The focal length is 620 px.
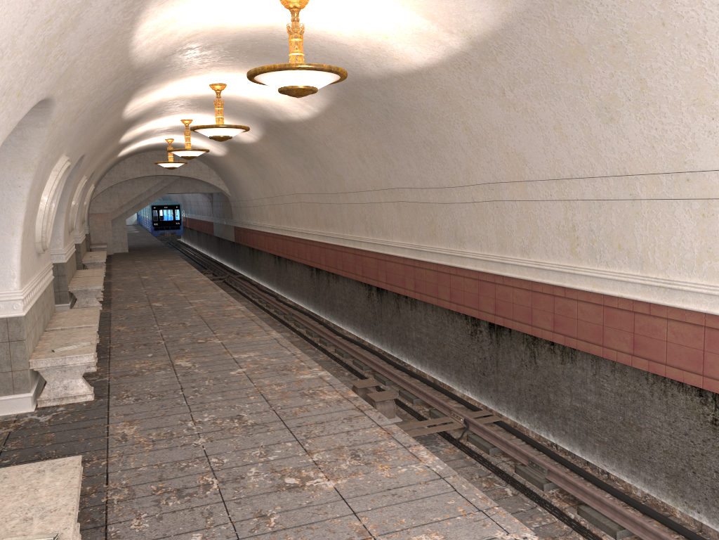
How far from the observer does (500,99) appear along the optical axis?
6750 millimetres

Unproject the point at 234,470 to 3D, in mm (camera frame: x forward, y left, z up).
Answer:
(4757, 952, -1526)

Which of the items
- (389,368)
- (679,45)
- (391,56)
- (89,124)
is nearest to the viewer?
(679,45)

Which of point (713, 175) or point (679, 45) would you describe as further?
point (713, 175)

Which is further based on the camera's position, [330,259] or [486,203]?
[330,259]

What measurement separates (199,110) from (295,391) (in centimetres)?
887

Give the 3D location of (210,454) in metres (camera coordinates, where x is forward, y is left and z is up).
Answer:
(5.06, 1.21, -1.50)

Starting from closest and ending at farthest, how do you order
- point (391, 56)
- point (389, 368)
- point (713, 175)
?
point (713, 175) < point (391, 56) < point (389, 368)

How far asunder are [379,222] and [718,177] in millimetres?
7184

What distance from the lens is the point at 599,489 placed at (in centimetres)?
642

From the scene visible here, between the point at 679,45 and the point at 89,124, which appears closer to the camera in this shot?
the point at 679,45

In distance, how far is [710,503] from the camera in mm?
5574

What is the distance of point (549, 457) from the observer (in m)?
7.24

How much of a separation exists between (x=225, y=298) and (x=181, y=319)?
224 centimetres

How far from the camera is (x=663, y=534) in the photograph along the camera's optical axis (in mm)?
5158

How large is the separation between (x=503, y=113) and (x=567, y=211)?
4.26 ft

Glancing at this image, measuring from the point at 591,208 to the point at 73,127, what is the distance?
5646 millimetres

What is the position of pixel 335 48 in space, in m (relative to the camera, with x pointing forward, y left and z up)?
(7.78, 0.30, 2.76)

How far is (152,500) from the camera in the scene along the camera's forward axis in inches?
170

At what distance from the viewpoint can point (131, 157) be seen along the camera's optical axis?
77.4 feet

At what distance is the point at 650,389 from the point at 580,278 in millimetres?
1343

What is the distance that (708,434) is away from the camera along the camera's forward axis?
554 cm

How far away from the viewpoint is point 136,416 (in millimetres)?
6011
